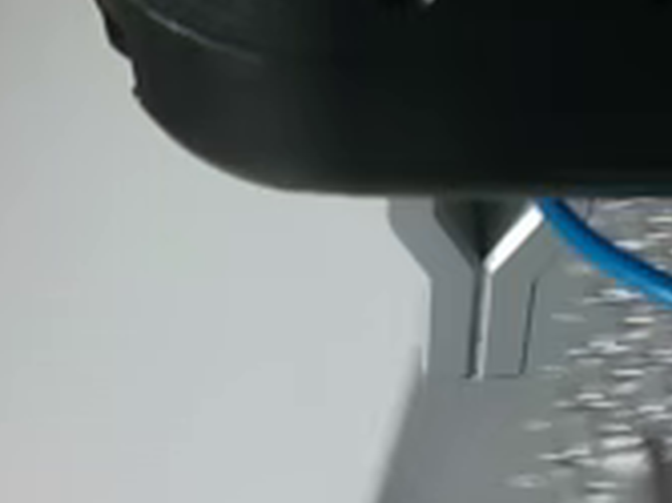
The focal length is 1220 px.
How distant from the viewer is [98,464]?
120.4 cm

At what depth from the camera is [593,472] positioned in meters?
0.38

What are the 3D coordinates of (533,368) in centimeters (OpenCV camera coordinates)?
(6.6, 3.9, 40.8)

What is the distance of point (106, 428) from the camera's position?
122.1cm

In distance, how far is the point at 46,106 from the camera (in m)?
1.48

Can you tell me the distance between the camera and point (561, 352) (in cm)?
40.8

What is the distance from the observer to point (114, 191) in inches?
54.12

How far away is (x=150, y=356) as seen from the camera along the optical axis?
1244mm

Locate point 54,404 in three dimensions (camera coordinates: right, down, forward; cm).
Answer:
(-28.7, 15.6, 125.8)

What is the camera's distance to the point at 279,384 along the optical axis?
117.0 centimetres

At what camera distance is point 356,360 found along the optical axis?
115.1 cm

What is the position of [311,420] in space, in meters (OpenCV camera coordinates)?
(-0.022, 0.157, 1.135)
